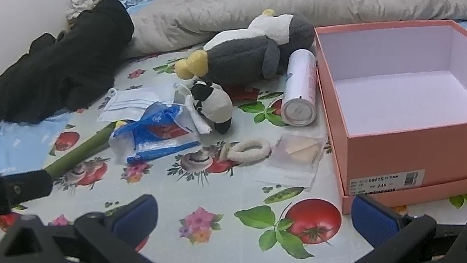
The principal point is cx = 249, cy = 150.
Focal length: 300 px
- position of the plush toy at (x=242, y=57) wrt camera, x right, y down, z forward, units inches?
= (-0.9, -5.2, 22.3)
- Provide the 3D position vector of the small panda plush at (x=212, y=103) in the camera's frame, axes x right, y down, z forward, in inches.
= (-2.7, -1.5, 19.7)
